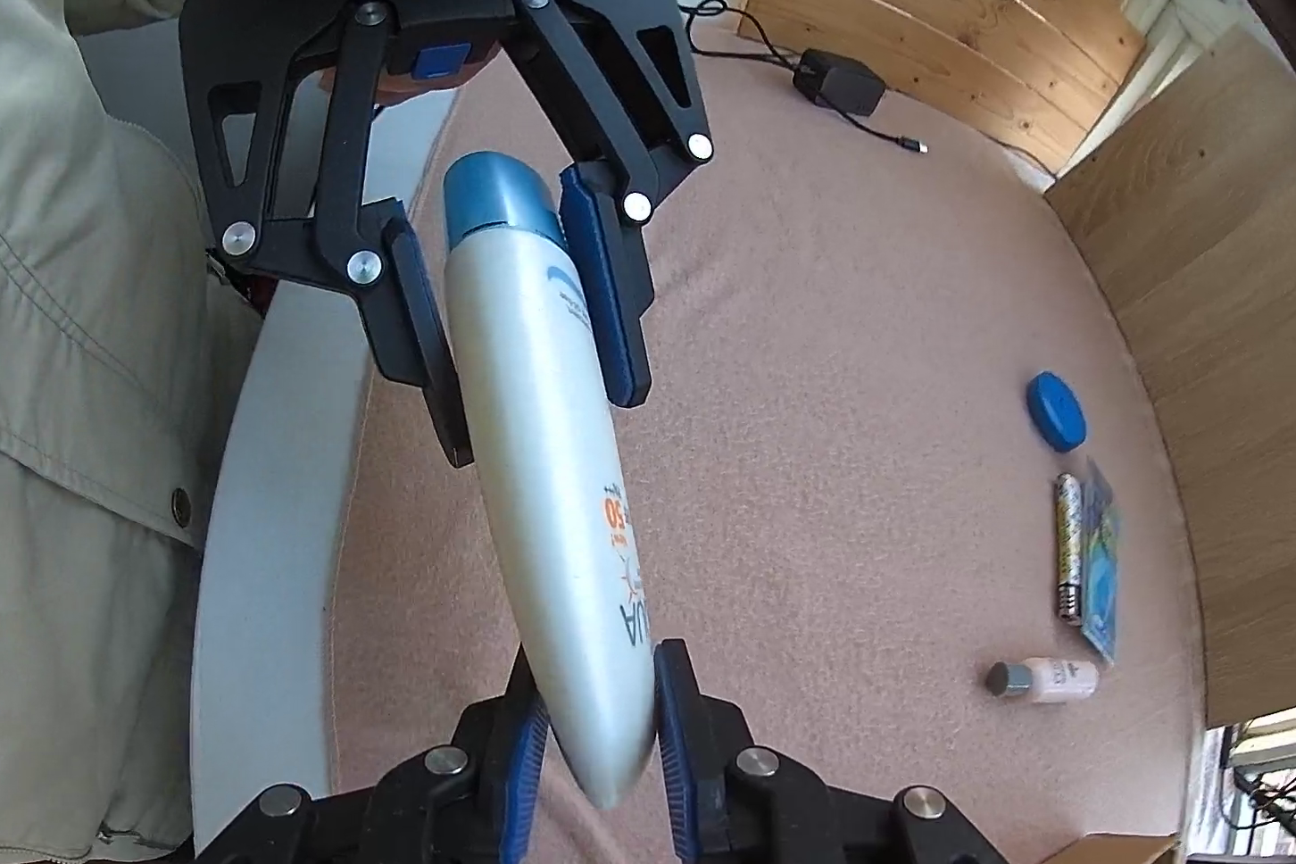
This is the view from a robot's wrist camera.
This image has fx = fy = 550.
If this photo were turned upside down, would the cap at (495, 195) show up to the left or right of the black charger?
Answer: Right
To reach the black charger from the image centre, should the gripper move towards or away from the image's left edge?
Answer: Away from
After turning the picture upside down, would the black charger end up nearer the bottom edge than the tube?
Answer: Yes
